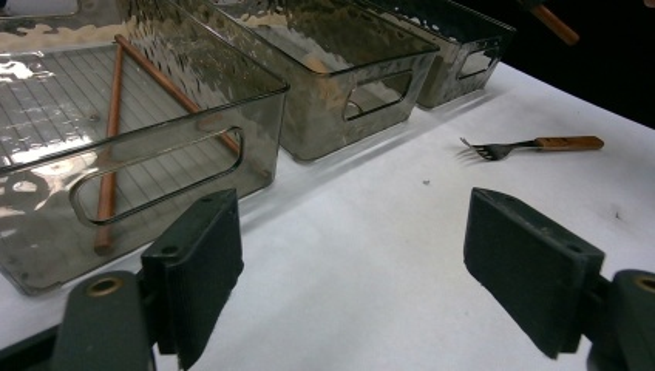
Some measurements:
* **the fork depth (from camera):** 35 centimeters
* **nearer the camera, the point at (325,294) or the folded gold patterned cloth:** Not in frame
